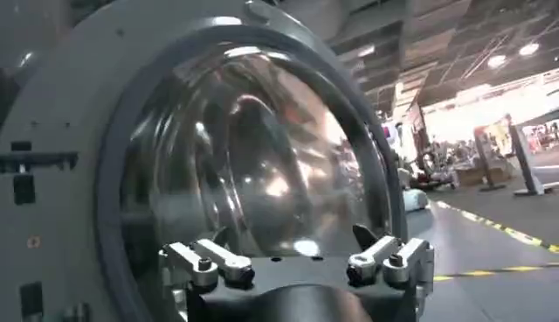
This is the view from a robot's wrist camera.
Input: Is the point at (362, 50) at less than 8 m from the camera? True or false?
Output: True.
